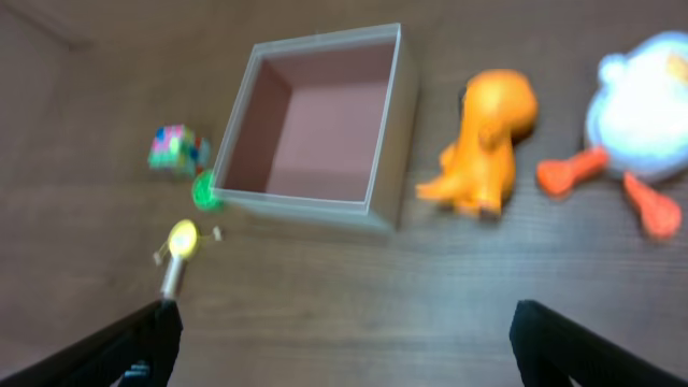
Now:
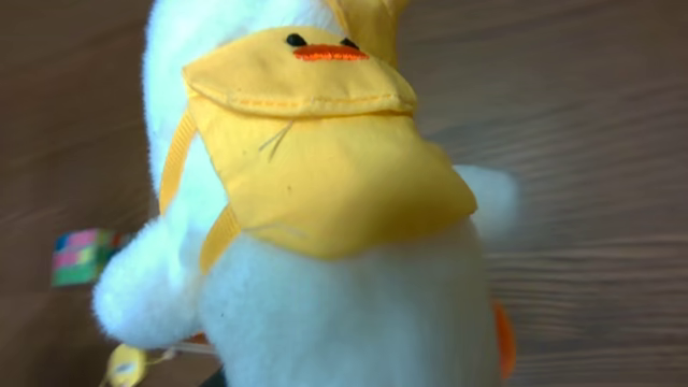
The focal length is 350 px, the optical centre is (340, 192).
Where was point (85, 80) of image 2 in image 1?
[201, 28]
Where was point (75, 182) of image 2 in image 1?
[177, 101]
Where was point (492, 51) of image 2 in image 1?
[531, 17]
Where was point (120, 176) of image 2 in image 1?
[211, 98]
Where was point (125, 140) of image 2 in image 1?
[221, 72]
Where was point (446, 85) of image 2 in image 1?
[486, 42]
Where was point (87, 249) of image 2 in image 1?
[177, 139]
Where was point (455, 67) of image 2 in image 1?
[496, 29]
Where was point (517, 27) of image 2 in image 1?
out of view
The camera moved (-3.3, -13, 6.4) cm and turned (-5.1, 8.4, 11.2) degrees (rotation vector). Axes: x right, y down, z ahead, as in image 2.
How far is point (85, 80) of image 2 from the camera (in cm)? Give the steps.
Match in image 1: (201, 28)
Lens distortion: small
Corrected for the turn = (201, 28) rotated by (5.1, -8.4, -11.2) degrees = (92, 13)
Shift in y = 13 - 80 = -67 px
Pixels from centre = 13 - 192 = -179 px
Depth = (focal length * move down - pixels from centre * move ahead) / shift = (350 * (-13) - (-179) * 6.4) / (-67) = (-4550 - (-1145.6)) / (-67) = -3404.4 / (-67) = 50.8 cm
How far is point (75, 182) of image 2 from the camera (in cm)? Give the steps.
Match in image 1: (177, 101)
Lens distortion: small
Corrected for the turn = (177, 101) rotated by (5.1, -8.4, -11.2) degrees = (84, 100)
Shift in y = 100 - 182 = -82 px
Pixels from centre = 100 - 192 = -92 px
Depth = (focal length * move down - pixels from centre * move ahead) / shift = (350 * (-13) - (-92) * 6.4) / (-82) = (-4550 - (-588.8)) / (-82) = -3961.2 / (-82) = 48.3 cm
